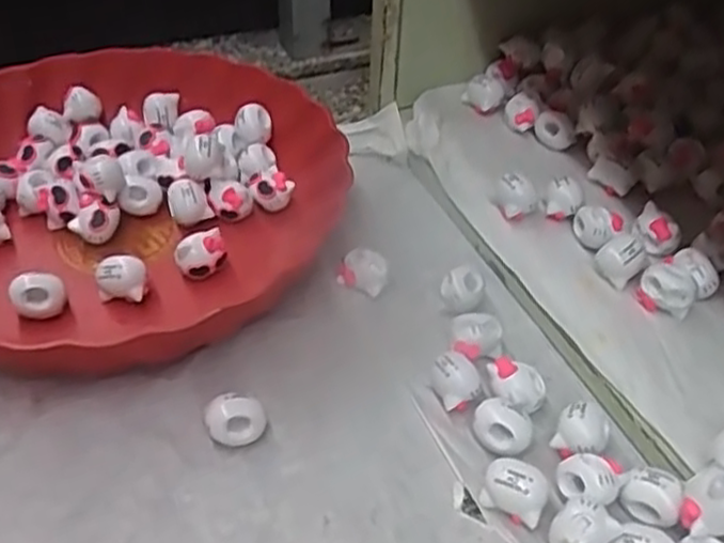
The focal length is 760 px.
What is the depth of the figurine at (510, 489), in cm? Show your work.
Opposite edges: (485, 471), (547, 501)
Real size: about 2.7 cm
Size in the image = sqrt((547 - 485)^2 + (501 - 471)^2) = 69 px
Depth = focal length * real size / size in the image = 760 * 2.7 / 69 = 29.7 cm
